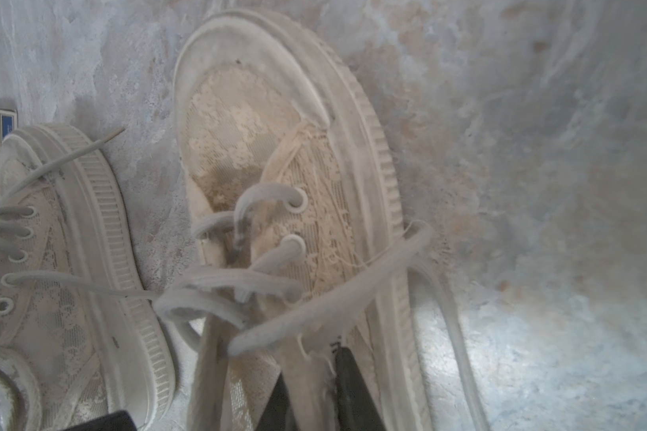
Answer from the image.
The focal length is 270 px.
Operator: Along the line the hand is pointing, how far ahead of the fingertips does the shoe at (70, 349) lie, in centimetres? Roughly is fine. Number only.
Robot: 5
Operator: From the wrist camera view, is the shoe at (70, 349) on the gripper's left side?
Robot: yes
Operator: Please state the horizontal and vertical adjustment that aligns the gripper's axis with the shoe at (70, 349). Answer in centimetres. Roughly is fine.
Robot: left 16, down 6
